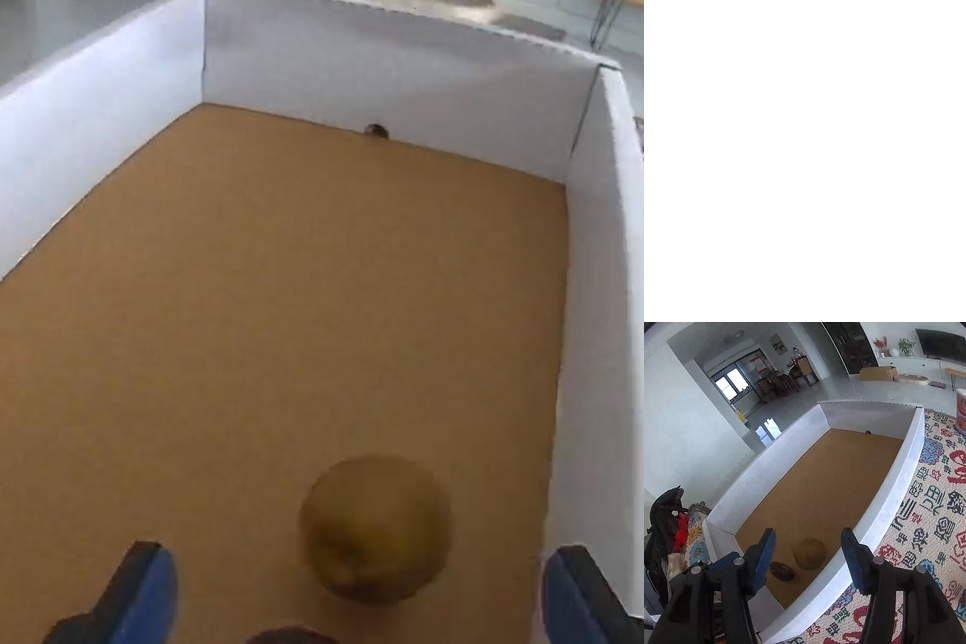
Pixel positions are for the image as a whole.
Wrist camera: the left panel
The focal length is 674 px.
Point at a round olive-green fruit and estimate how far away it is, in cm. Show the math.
Position in the image: (376, 528)
Edges: (298, 529), (453, 529)
Apparent size = 453 - 298 = 155 px
True size ~ 4.7 cm
Distance = focal length * true size / apparent size = 674 * 4.7 / 155 = 20.4 cm
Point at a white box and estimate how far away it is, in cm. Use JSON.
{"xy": [627, 357], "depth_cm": 20.0}
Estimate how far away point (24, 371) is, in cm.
27.9
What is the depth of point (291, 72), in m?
0.448
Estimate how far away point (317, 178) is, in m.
0.415
